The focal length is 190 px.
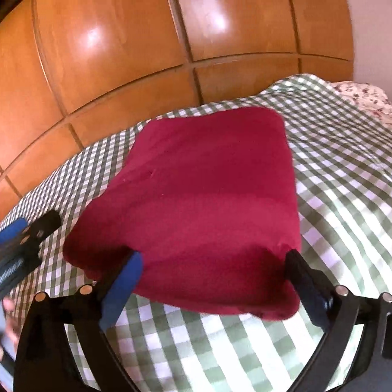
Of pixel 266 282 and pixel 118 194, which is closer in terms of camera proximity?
pixel 266 282

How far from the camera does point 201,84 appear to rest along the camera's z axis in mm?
471

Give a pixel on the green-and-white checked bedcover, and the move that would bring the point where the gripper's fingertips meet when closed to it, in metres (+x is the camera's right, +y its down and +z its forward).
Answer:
(363, 187), offset (0.191, -0.054, 0.034)

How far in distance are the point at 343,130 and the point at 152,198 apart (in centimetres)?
37.7

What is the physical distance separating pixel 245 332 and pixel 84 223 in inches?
6.20

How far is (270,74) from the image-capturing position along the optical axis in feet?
1.580

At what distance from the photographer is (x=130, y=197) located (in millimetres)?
151

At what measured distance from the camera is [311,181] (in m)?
0.190

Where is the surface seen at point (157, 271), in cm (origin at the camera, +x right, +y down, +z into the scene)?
(-2.6, 5.1, 11.7)

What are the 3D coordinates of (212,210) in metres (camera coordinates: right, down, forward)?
(0.011, 0.010, 0.122)

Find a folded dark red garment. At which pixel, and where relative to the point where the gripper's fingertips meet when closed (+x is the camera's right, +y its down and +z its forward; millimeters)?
(206, 195), offset (-6, -41, 3)

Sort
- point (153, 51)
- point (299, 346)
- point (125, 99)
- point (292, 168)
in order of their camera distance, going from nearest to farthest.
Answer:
point (299, 346) < point (292, 168) < point (153, 51) < point (125, 99)

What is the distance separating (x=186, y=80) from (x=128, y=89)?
16.0 cm

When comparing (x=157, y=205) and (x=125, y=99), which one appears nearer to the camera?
(x=157, y=205)

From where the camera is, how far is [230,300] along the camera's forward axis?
101mm

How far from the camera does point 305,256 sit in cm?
13.3

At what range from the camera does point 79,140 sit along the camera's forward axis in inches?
18.50

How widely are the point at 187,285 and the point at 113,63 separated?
1.727ft

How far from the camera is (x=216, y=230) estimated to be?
4.60 inches
